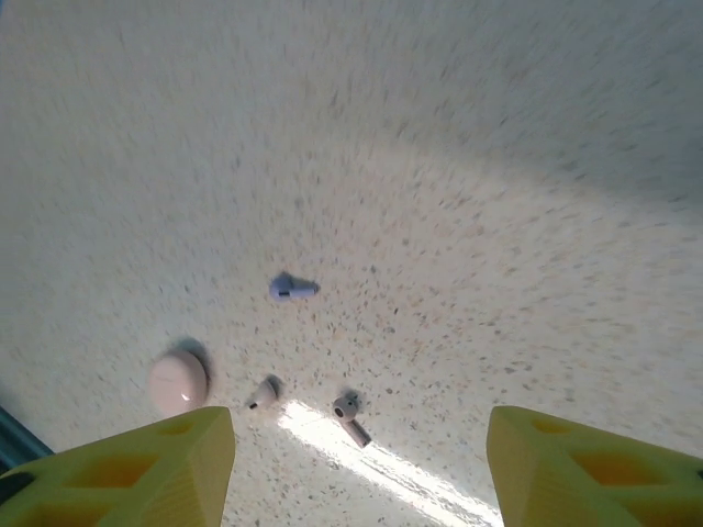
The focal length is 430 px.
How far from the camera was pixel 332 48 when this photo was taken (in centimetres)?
29.2

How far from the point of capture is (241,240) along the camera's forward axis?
1.027 feet

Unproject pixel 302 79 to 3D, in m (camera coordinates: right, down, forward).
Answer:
(-0.035, -0.132, 0.300)

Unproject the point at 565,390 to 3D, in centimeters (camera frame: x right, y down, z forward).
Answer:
(11.0, 6.3, 22.1)

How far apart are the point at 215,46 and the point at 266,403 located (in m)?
0.274

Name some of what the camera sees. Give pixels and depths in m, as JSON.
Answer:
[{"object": "loose lavender earbud", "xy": [292, 288], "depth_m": 0.286}]

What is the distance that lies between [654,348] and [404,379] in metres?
0.128

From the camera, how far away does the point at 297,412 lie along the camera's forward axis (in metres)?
0.285

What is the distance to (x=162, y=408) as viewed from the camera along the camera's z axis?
0.312 metres

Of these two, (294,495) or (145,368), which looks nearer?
(294,495)

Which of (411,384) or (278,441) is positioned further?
(278,441)

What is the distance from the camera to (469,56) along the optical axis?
0.252 m

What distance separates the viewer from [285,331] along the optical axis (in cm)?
29.3

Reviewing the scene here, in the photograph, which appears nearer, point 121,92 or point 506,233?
point 506,233

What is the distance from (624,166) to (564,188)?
29 mm

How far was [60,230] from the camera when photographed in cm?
40.3

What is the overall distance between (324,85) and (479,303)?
7.02 inches

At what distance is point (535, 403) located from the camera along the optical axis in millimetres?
226
